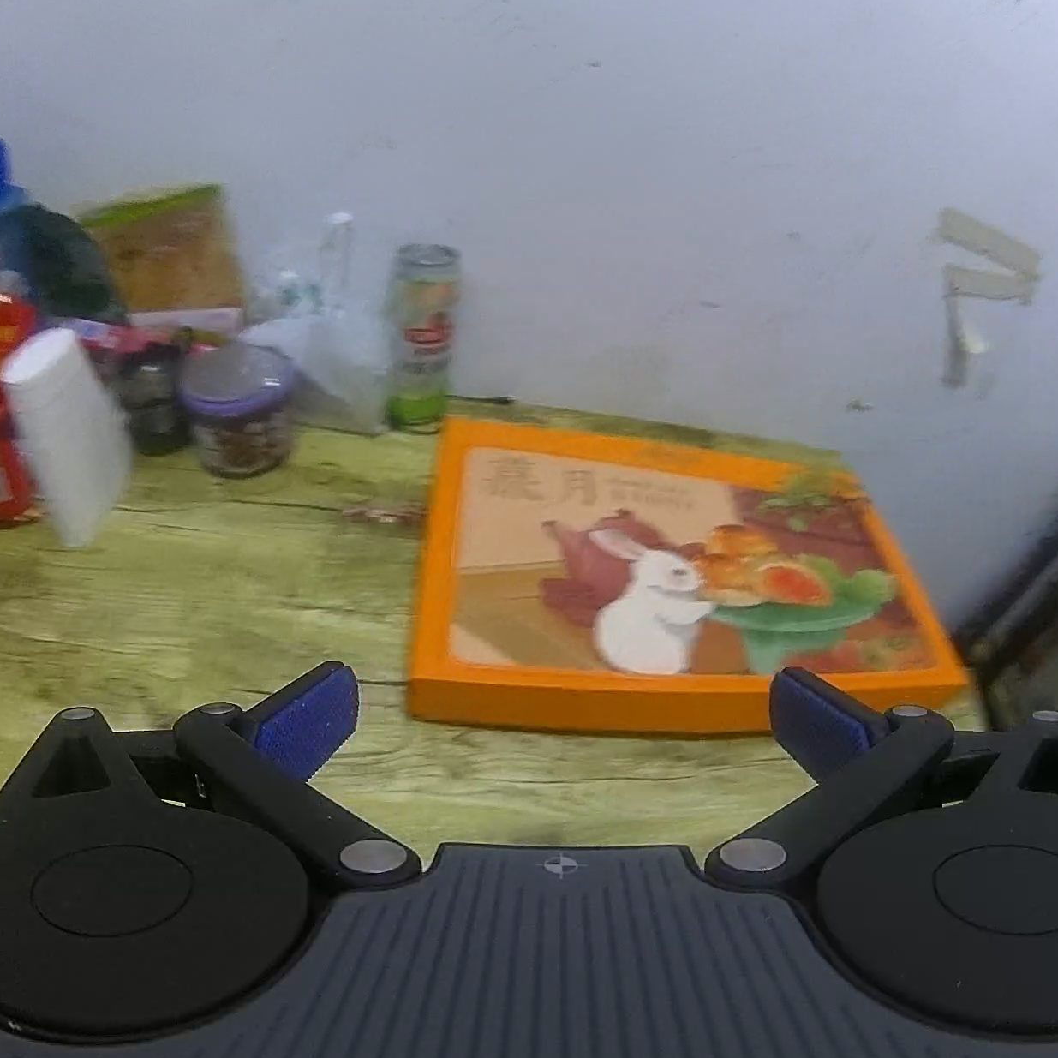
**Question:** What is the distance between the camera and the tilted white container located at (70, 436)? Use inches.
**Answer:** 14.8 in.

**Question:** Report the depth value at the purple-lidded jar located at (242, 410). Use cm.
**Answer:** 46.7 cm.

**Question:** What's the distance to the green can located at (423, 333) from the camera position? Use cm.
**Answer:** 54.2 cm.

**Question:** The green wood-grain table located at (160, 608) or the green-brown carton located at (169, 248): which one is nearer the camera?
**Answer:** The green wood-grain table.

